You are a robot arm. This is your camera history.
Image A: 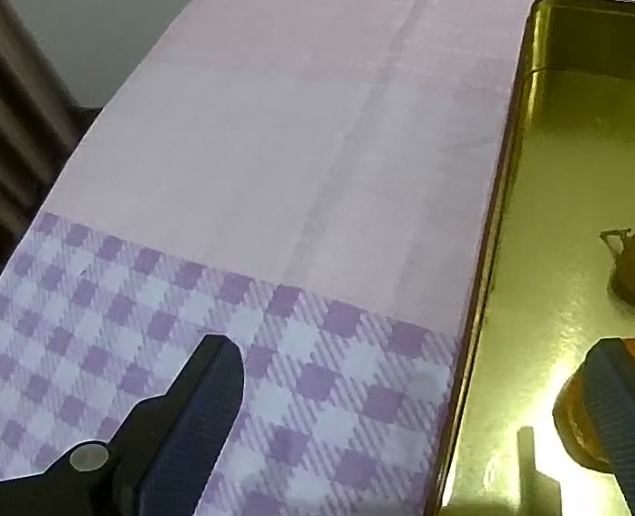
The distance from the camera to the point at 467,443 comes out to 18 cm.
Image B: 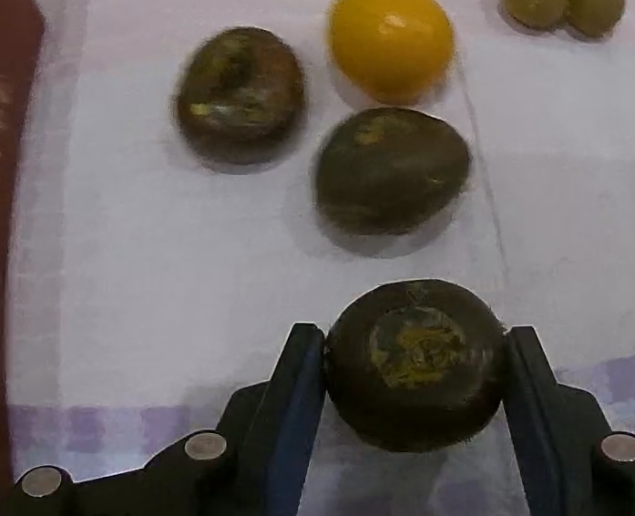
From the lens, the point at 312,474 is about 14 cm away.
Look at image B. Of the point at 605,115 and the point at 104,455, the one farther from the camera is the point at 605,115.
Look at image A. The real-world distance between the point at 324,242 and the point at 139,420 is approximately 15 cm.
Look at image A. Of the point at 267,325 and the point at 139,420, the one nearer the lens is the point at 139,420.
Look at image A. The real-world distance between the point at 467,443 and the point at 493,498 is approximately 2 cm.
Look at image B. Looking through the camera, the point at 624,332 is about 14 cm away.
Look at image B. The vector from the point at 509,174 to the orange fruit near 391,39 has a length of 5 cm.
